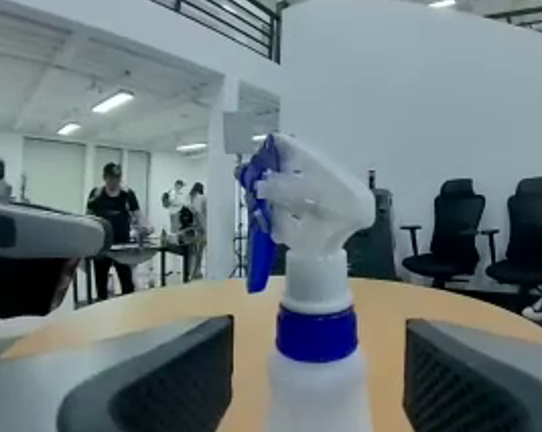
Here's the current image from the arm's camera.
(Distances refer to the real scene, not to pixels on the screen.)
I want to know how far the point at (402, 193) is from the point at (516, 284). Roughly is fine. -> Estimated: 4 feet.
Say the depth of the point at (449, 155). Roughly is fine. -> 7 feet, roughly.
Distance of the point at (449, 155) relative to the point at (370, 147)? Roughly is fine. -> Straight line: 2 feet.
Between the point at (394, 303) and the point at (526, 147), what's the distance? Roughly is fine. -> Looks like 7 feet.
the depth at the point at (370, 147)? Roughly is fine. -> 8 feet.
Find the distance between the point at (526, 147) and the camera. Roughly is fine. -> About 6 feet from the camera.
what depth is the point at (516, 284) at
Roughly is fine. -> I'd estimate 5 feet.
